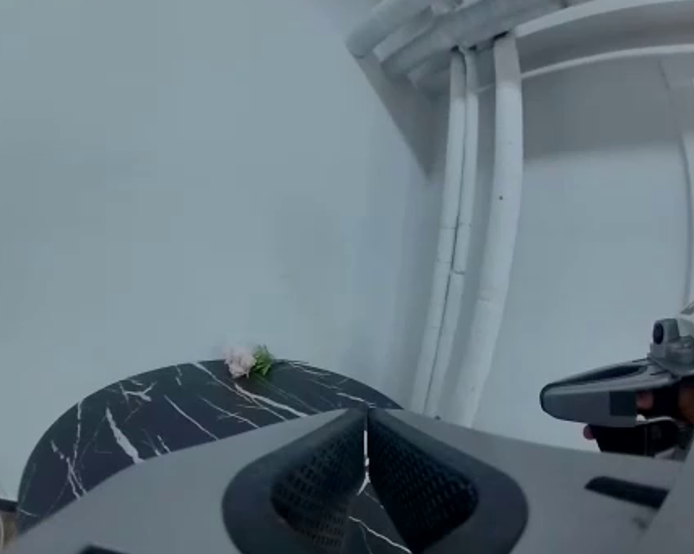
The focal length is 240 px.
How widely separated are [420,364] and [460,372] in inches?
7.39

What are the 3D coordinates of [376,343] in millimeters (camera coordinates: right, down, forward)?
(141, 325, 1158)

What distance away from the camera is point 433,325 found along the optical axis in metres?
0.855

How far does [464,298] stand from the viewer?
30.76 inches

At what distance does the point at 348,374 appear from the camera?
108.6 cm

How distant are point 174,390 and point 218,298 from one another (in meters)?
0.320

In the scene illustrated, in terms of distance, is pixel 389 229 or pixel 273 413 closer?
pixel 273 413

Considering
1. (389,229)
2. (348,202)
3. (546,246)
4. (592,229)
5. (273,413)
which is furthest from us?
(389,229)

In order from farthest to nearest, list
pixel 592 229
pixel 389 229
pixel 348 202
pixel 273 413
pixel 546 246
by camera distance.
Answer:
pixel 389 229, pixel 348 202, pixel 546 246, pixel 592 229, pixel 273 413

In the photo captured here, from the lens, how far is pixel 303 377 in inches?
29.30

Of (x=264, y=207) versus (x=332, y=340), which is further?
(x=332, y=340)

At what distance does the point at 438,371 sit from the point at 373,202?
755mm

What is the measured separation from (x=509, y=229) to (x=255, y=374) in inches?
36.01

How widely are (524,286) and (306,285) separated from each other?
2.736 ft

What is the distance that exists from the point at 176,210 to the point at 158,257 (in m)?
0.153

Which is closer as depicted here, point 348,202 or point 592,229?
point 592,229

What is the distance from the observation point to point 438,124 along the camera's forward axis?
1.183 meters

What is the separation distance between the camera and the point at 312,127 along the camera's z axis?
2.891 ft

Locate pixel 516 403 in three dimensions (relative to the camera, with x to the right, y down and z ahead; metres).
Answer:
(0.650, 0.488, 0.751)

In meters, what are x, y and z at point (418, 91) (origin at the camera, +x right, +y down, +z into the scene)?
(0.375, -1.033, 1.154)

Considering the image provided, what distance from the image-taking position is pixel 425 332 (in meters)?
0.880

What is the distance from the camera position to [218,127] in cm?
70.9

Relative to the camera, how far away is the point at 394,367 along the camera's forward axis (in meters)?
1.232
